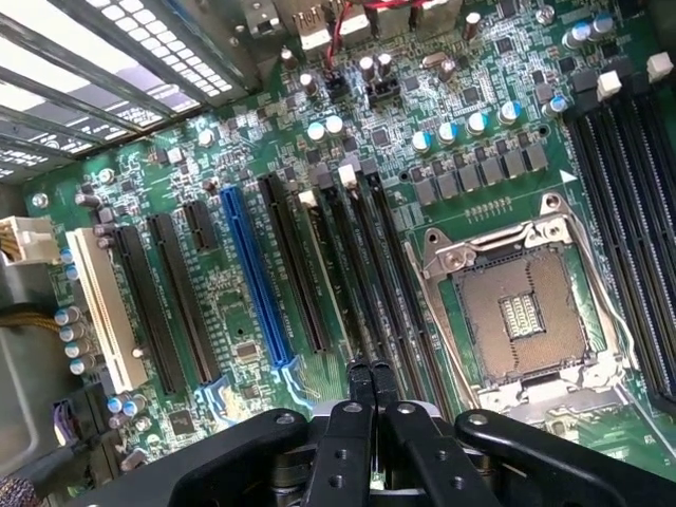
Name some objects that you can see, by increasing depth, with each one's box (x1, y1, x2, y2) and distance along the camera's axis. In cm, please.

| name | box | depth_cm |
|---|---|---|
| cylindrical capacitor | [588, 12, 615, 42] | 17.8 |
| cylindrical capacitor | [562, 21, 592, 50] | 17.9 |
| cylindrical capacitor | [463, 12, 482, 41] | 18.0 |
| cylindrical capacitor | [542, 95, 568, 117] | 18.0 |
| cylindrical capacitor | [497, 101, 522, 125] | 18.3 |
| cylindrical capacitor | [359, 56, 375, 81] | 18.7 |
| cylindrical capacitor | [437, 121, 458, 145] | 18.7 |
| cylindrical capacitor | [299, 73, 318, 97] | 19.1 |
| cylindrical capacitor | [280, 48, 299, 71] | 19.3 |
| black PCIe slot | [258, 173, 331, 353] | 19.8 |
| black PCIe slot | [348, 188, 425, 399] | 19.9 |
| blue PCIe slot | [220, 186, 294, 369] | 20.0 |
| black RAM slot | [183, 201, 219, 251] | 20.3 |
| black PCIe slot | [147, 214, 221, 384] | 20.6 |
| white PCI slot | [67, 228, 148, 393] | 20.7 |
| black PCIe slot | [113, 226, 186, 394] | 20.8 |
| cylindrical capacitor | [74, 193, 102, 208] | 20.9 |
| cylindrical capacitor | [70, 354, 96, 375] | 21.6 |
| cylindrical capacitor | [54, 306, 81, 326] | 21.7 |

